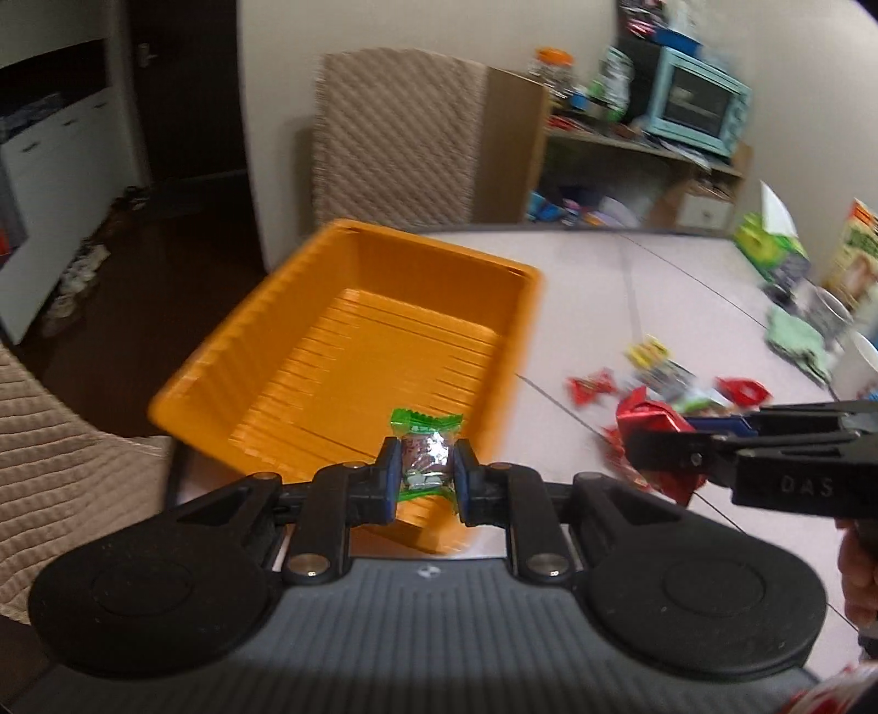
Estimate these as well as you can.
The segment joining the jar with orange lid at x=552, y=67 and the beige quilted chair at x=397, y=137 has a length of 510mm.
